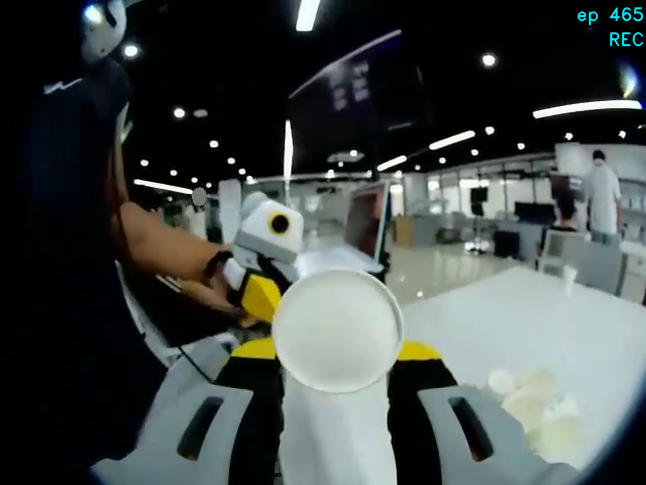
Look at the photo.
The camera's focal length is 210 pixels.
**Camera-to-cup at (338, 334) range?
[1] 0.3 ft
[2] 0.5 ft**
[1] 0.3 ft

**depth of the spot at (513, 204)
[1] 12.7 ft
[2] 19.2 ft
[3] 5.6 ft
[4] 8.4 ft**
[1] 12.7 ft

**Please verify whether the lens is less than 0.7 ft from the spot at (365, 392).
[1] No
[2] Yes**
[1] No

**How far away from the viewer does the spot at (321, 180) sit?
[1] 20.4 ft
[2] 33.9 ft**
[1] 20.4 ft

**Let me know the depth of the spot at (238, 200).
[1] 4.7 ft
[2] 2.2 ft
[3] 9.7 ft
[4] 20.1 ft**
[4] 20.1 ft

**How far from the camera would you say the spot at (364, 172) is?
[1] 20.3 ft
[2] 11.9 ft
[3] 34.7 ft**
[1] 20.3 ft

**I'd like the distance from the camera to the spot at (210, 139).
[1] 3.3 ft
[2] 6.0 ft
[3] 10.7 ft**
[3] 10.7 ft

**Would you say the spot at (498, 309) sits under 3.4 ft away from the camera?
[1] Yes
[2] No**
[1] Yes

